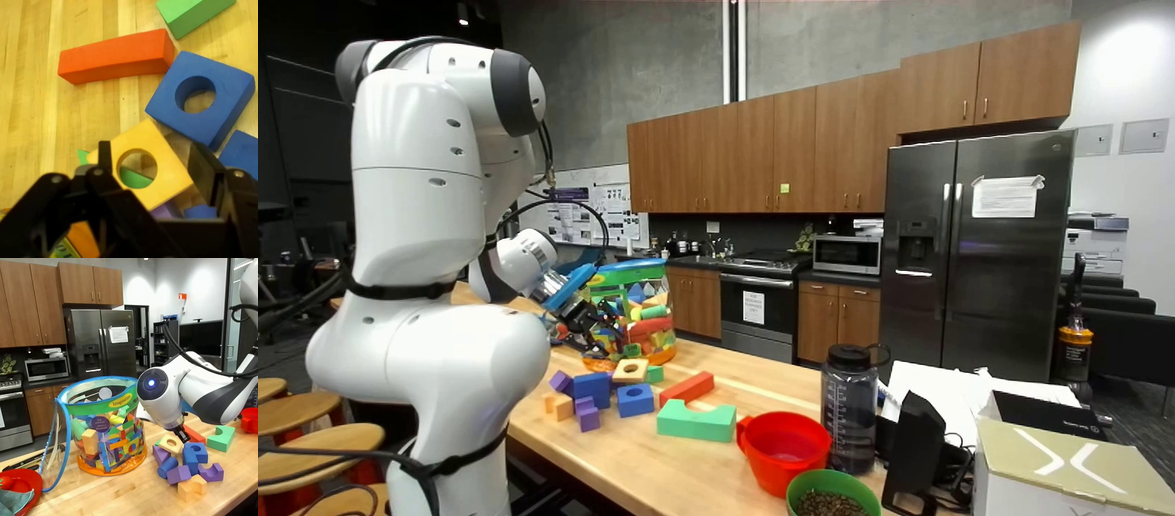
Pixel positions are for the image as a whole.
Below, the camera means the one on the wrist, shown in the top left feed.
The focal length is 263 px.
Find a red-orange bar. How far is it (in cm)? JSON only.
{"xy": [111, 57], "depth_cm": 31.9}
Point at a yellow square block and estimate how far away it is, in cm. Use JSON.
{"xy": [166, 162], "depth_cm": 23.5}
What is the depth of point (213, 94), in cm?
27.8
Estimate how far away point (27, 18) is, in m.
0.497
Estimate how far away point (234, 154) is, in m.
0.191
